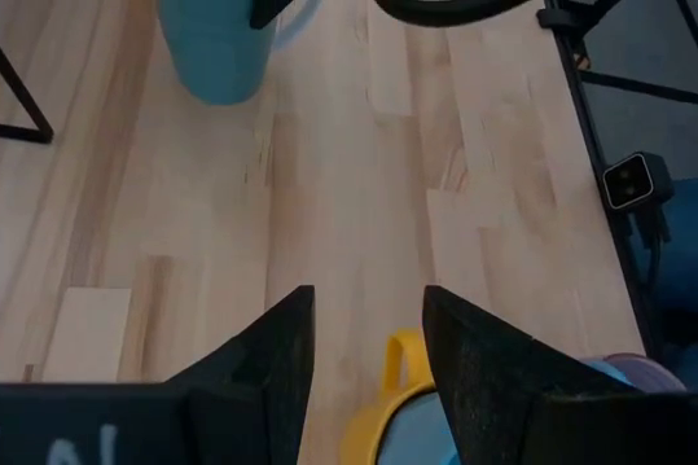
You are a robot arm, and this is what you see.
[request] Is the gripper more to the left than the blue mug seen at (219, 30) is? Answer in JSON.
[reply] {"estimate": false}
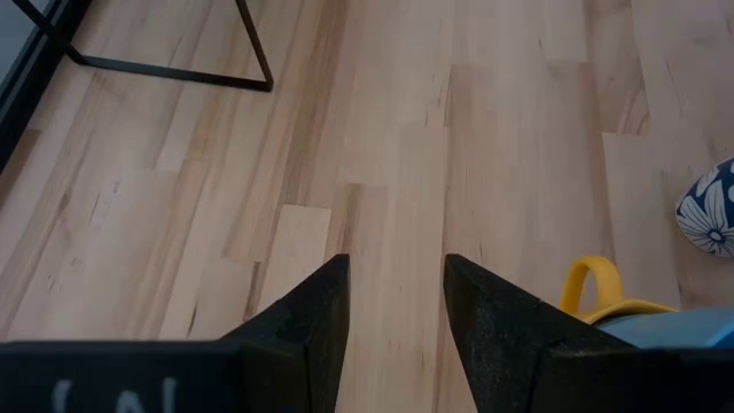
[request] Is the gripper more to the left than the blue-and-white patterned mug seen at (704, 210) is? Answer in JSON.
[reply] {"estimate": true}
